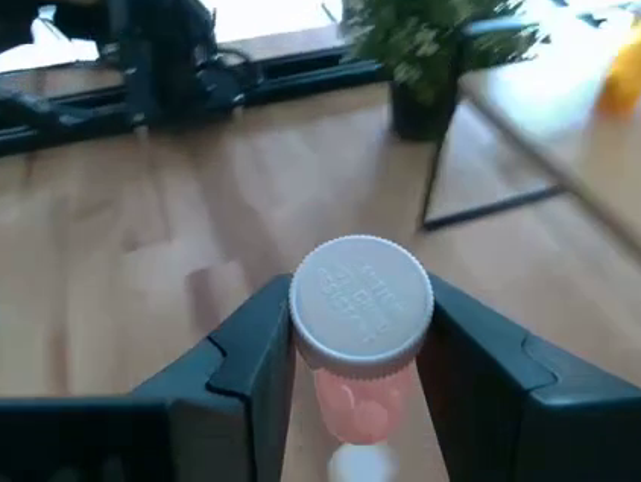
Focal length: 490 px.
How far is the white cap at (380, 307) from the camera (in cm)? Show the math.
Actual size ≈ 2.5 cm
Opposite edges: (290, 307), (432, 307)
Size in pixels = 432 - 290 = 142 px
Depth = focal length * actual size / size in pixels = 490 * 2.5 / 142 = 8.6 cm
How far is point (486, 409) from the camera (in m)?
0.07
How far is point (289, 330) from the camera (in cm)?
8.8
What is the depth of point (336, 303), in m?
0.09
